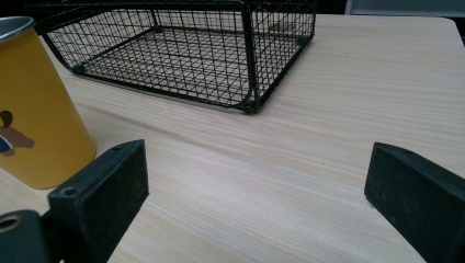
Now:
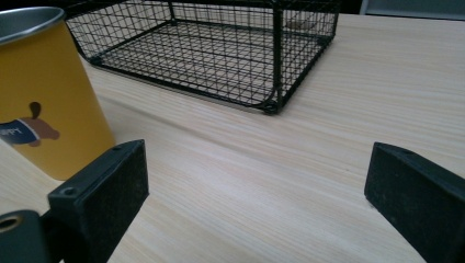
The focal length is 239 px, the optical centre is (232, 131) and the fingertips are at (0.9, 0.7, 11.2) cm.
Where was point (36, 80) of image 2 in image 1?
[6, 89]
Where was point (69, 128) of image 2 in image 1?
[45, 136]
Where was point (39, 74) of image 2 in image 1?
[8, 83]
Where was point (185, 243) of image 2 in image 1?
[171, 248]
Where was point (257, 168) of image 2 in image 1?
[236, 167]
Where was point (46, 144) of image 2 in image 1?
[21, 153]
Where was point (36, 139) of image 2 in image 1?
[10, 148]
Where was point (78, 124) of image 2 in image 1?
[54, 131]
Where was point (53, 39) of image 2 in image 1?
[21, 48]
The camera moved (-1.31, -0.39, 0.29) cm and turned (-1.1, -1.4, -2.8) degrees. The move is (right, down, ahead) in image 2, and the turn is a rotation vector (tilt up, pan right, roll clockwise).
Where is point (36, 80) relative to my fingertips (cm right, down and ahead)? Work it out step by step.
In image 1: (6, 89)
Lens distortion: small
Without the rotation = (6, 89) rotated by (1.1, 1.4, 2.8) degrees = (18, 75)
Parallax in x = 18 - 36 = -18 px
Pixels from centre = 18 - 232 = -214 px
Depth = (focal length × move right - pixels from centre × move ahead) / parallax = (239 × (-1.31) - (-214) × 0.29) / (-18) = (-313.09 - (-62.06)) / (-18) = -251.03 / (-18) = 13.9 cm
Right of the camera = (x - centre x) × depth / focal length = (36 - 232) × 13.9 / 239 = -11.4 cm
Down from the camera = (y - centre y) × depth / focal length = (80 - 131) × 13.9 / 239 = -3.0 cm
From the fingertips = (right, down, depth) - fingertips = (-11.4, -3.0, 13.9) - (0.9, 0.7, 11.2) = (-12.3, -3.7, 2.7) cm
Between the fingers? no
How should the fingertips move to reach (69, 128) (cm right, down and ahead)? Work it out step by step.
In image 1: (45, 136)
Lens distortion: small
Without the rotation = (45, 136) rotated by (1.1, 1.4, 2.8) degrees = (54, 123)
Parallax in x = 54 - 69 = -15 px
Pixels from centre = 54 - 232 = -178 px
Depth = (focal length × move right - pixels from centre × move ahead) / parallax = (239 × (-1.31) - (-178) × 0.29) / (-15) = (-313.09 - (-51.62)) / (-15) = -261.47 / (-15) = 17.4 cm
Right of the camera = (x - centre x) × depth / focal length = (69 - 232) × 17.4 / 239 = -11.9 cm
Down from the camera = (y - centre y) × depth / focal length = (128 - 131) × 17.4 / 239 = -0.2 cm
From the fingertips = (right, down, depth) - fingertips = (-11.9, -0.2, 17.4) - (0.9, 0.7, 11.2) = (-12.8, -0.9, 6.2) cm
Between the fingers? no
